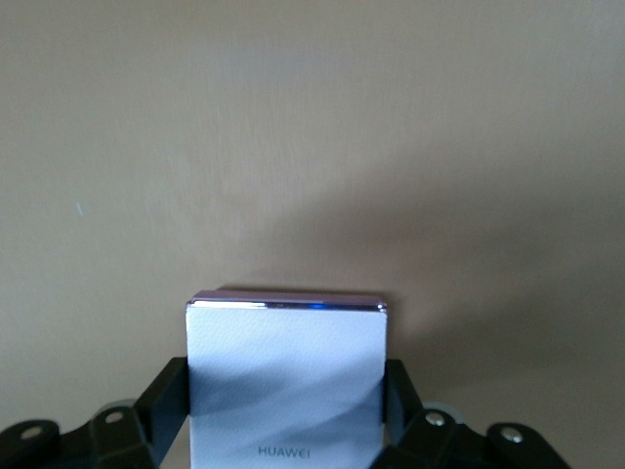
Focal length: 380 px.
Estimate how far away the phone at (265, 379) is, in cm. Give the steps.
Physical size ≈ 7.2 cm
Edges: (189, 379), (382, 379)
Size in pixels = 382 − 189 = 193 px
Distance from the camera = focal length × physical size / size in pixels = 380 × 7.2 / 193 = 14.2 cm
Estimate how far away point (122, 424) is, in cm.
10.6
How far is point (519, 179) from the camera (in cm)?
14.1
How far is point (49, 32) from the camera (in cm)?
15.7
